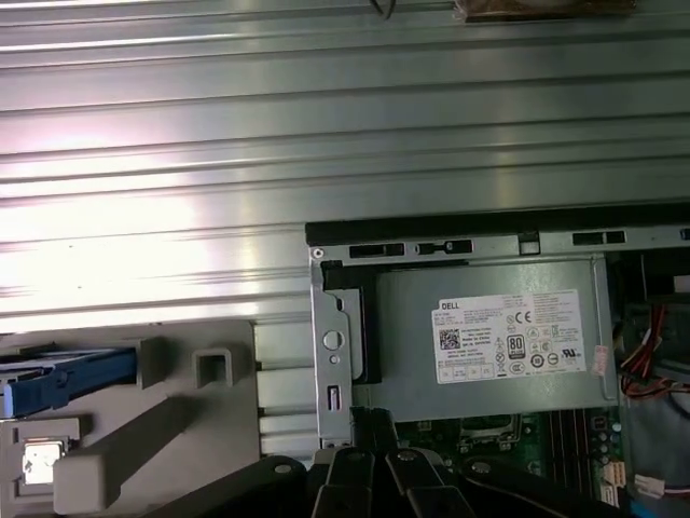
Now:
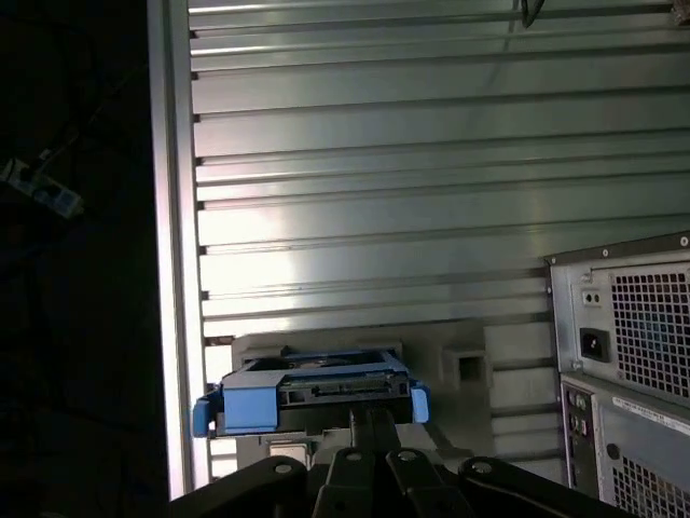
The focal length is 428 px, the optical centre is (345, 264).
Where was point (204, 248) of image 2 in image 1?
out of view
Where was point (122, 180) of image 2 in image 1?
hidden
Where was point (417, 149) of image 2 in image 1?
[194, 149]
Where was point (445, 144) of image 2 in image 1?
[223, 143]
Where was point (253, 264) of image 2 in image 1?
[31, 263]
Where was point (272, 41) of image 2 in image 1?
[56, 42]
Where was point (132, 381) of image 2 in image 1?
hidden
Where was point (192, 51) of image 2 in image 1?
out of view
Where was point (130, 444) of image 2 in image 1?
hidden
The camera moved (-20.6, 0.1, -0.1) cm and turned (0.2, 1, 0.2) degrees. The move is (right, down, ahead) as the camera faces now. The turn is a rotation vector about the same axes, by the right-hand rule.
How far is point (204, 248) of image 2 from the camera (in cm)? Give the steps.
In image 1: out of view, so can't triangulate
Depth ≈ 37.4 cm
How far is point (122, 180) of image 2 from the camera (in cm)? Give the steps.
In image 1: hidden, so can't triangulate
Depth ≈ 118.6 cm
